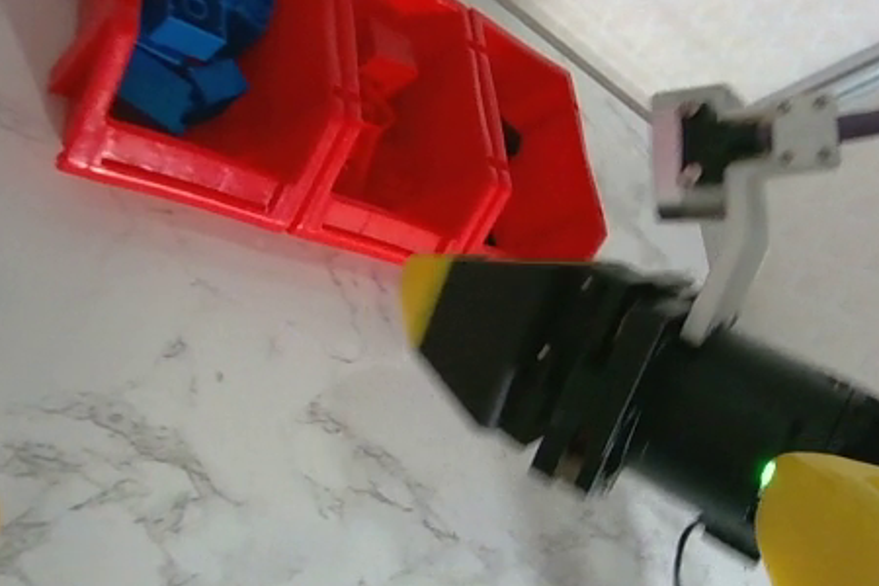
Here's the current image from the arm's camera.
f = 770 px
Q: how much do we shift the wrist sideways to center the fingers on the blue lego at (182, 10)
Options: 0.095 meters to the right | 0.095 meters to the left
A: 0.095 meters to the left
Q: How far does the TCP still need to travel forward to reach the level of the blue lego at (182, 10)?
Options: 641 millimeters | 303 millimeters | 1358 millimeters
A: 303 millimeters
